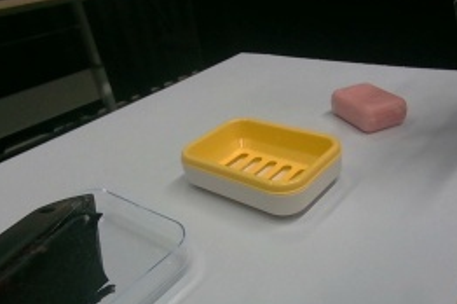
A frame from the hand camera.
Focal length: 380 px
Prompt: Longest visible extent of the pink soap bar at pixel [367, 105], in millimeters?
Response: 84 mm.

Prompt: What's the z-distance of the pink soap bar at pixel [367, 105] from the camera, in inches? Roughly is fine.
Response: 16 in.

